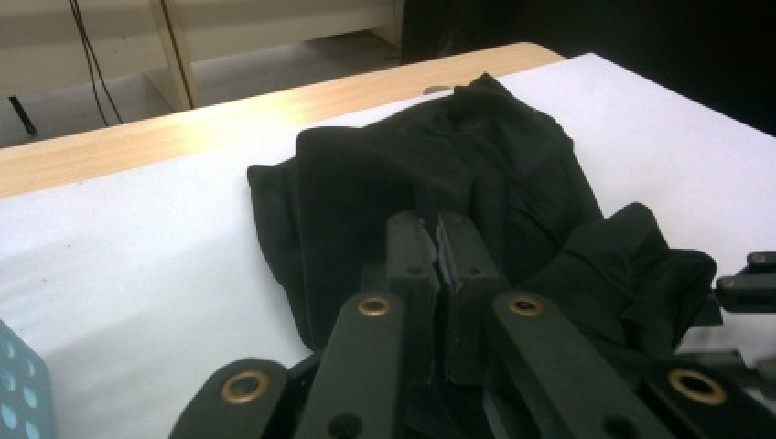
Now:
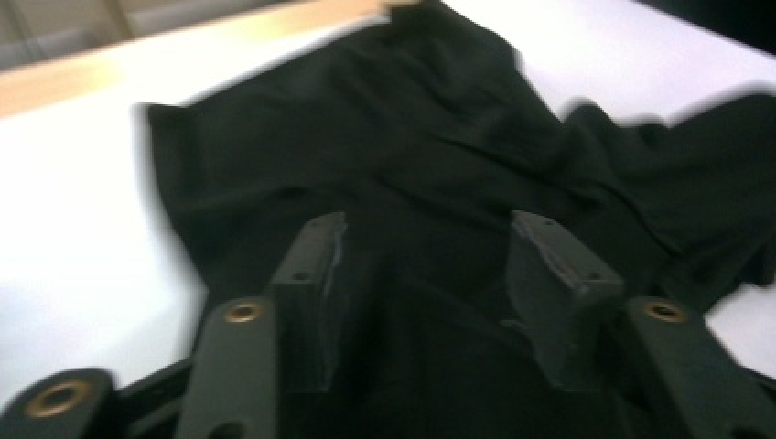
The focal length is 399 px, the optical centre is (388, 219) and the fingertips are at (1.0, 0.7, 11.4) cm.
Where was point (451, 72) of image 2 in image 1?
[511, 154]
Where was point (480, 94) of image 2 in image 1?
[543, 177]
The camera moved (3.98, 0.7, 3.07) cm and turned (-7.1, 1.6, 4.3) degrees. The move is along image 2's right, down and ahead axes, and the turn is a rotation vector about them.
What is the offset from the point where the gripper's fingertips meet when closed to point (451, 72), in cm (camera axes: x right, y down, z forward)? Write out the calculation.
Same point in image 1: (511, 154)
Lens distortion: small
Without the rotation = (511, 154) rotated by (7.1, -1.6, -4.3) degrees = (495, 94)
Shift in x = 495 − 451 = 44 px
Pixels from centre = 495 − 388 = 107 px
Depth = (focal length × move right − pixels from centre × move ahead) ÷ shift = (399 × 3.98 − 107 × 3.07) ÷ 44 = (1588.02 − 328.49) ÷ 44 = 1259.53 ÷ 44 = 28.6 cm
Right of the camera ≈ 4.5 cm
Down from the camera ≈ -10.7 cm
Offset = (right, down, depth) − fingertips = (4.5, -10.7, 28.6) − (1.0, 0.7, 11.4) = (3.5, -11.4, 17.2) cm
Would closing now pinch that exact spot? no
